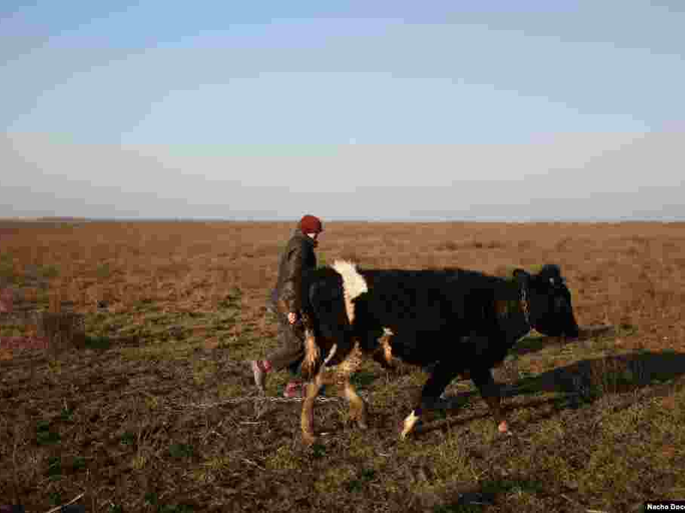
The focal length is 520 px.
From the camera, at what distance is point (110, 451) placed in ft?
16.6

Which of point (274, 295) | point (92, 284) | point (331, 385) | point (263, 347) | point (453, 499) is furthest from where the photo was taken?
point (92, 284)

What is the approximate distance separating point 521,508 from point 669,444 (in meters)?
1.99

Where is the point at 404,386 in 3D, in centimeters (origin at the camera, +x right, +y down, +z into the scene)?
(83, 173, 689)

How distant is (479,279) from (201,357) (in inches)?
204

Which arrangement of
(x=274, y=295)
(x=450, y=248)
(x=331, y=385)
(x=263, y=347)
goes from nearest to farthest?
1. (x=274, y=295)
2. (x=331, y=385)
3. (x=263, y=347)
4. (x=450, y=248)

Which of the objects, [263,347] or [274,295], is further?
[263,347]

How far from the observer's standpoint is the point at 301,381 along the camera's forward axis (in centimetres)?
681

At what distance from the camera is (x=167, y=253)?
32179 mm

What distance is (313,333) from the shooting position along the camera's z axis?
5.10 metres

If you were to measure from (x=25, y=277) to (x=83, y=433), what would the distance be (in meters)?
17.6

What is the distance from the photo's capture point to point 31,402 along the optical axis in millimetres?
6385

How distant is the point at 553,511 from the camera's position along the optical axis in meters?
3.94

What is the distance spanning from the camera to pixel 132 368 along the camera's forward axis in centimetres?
808

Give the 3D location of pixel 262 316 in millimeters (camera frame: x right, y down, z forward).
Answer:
(-1939, 1450, 12458)

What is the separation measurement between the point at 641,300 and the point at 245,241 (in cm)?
3478

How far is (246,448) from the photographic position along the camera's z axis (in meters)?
5.10

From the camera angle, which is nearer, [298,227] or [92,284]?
[298,227]

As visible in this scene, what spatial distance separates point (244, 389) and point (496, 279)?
357 cm

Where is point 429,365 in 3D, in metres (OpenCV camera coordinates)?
(0.93, 1.16, 5.52)

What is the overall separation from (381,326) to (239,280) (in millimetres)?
14450

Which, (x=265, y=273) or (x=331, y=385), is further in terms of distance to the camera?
(x=265, y=273)

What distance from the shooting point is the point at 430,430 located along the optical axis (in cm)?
547
